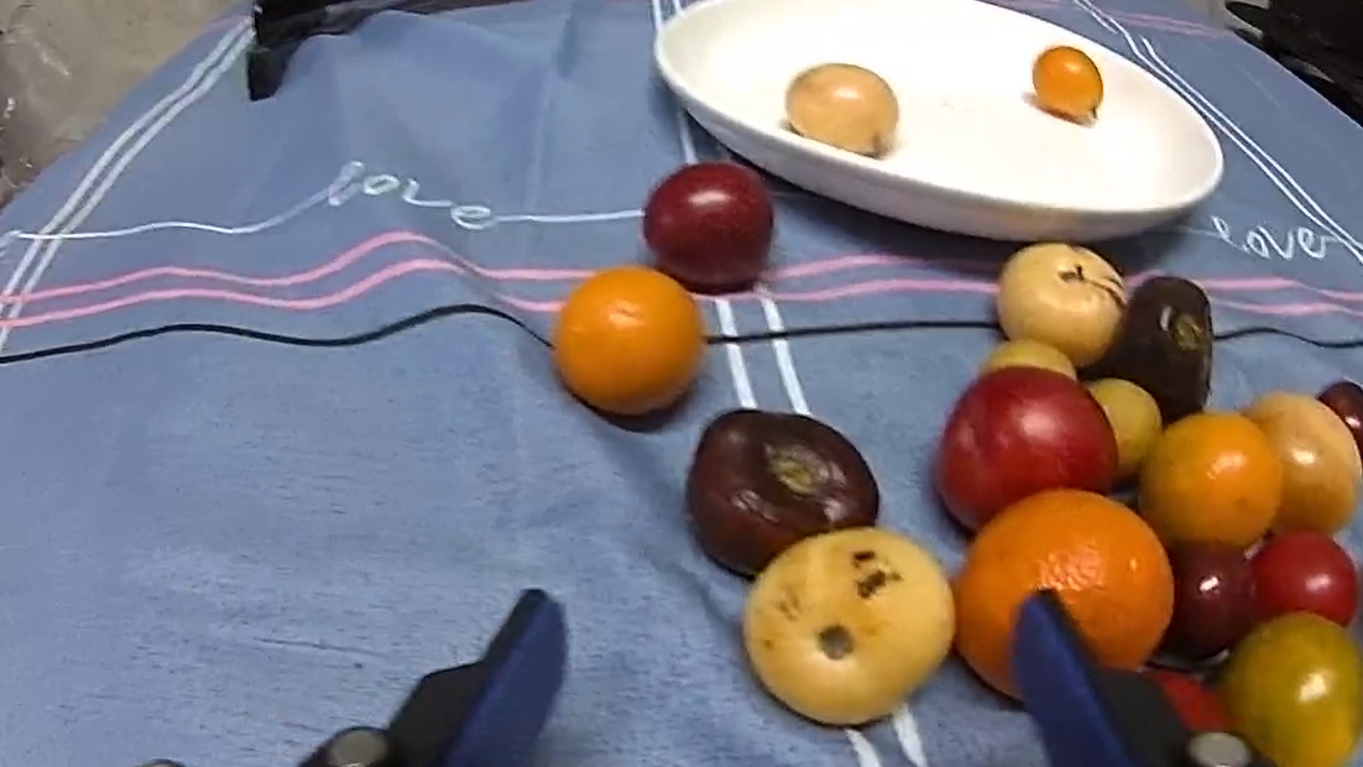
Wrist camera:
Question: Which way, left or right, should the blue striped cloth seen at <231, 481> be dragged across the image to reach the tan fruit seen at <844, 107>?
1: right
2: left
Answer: 1: right

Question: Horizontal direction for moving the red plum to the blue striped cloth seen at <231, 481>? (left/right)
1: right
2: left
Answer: 2: left

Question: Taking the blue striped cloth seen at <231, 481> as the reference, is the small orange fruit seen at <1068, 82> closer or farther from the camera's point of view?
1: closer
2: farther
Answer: 2: farther

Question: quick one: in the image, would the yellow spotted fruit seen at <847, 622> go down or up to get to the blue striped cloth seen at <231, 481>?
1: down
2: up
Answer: 2: up

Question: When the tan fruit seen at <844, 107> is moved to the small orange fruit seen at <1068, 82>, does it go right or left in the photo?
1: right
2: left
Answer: 1: right

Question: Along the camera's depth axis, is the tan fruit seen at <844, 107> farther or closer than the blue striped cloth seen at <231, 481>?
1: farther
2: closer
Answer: 1: farther

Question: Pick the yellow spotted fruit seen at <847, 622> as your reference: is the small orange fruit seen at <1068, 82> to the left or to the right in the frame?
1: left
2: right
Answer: 2: right

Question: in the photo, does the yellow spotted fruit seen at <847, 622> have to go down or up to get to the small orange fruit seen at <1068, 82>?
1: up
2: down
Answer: 1: up

